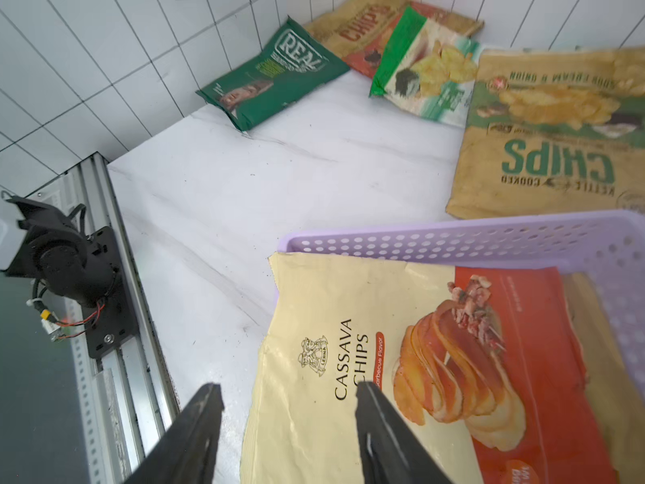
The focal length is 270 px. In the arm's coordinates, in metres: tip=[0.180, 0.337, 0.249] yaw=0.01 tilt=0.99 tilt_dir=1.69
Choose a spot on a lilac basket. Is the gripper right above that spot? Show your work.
Lilac basket: at (610, 244)
Where the gripper would land: (322, 403)
Offset right in the image ≈ 0.284 m
Offset up in the image ≈ 0.127 m
Image right, in the arm's axes = (cos(yaw), sin(yaw)) = (cos(0.01), sin(0.01)) = (1.000, 0.010)
Image up, in the arm's axes = (-sin(yaw), cos(yaw)) = (-0.010, 1.000)
Move = offset right × image right + offset up × image up = 0.284 × (1.000, 0.010) + 0.127 × (-0.010, 1.000) = (0.283, 0.130) m
Target = tip + move = (0.180, 0.337) + (0.283, 0.130) = (0.463, 0.467) m
Distance to move = √(0.283² + 0.130²) = 0.311 m
Lined up (within 0.02 m)? 0.311 ≥ 0.02, so no
